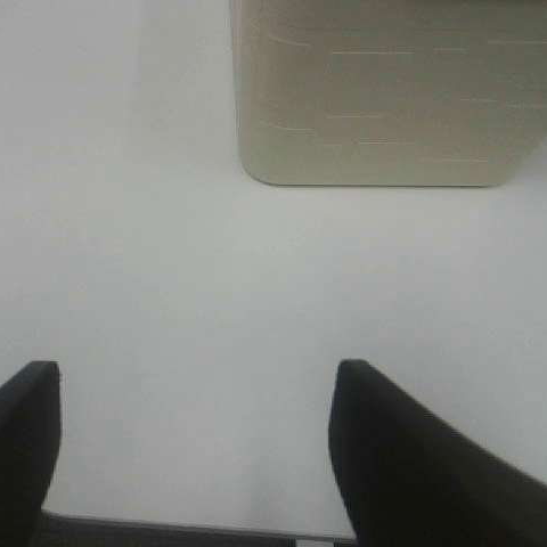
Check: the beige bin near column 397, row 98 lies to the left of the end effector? No
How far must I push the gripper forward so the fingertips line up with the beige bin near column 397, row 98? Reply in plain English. The beige bin near column 397, row 98 lies ahead of the gripper tips, along the gripper axis, by 24.6 centimetres.
